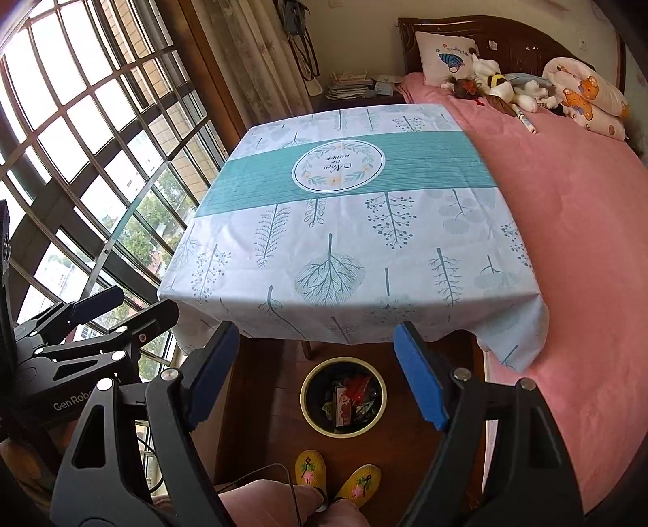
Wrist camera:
Q: I want to know how far the spot at pixel [348, 247] is from the camera. I need it in mm.
A: The spot at pixel [348, 247] sits about 373 mm away.
Q: In this picture, how far from the camera is the spot at pixel [111, 339]? I need it in mm.
A: Close to 87 mm.
Q: Is the spot at pixel [444, 67] set back farther from the camera than the spot at pixel [442, 402]? Reply YES or NO.
A: YES
Q: Between the spot at pixel [137, 266] and the spot at pixel [200, 102], which is nearer the lens?
A: The spot at pixel [137, 266] is the nearer one.
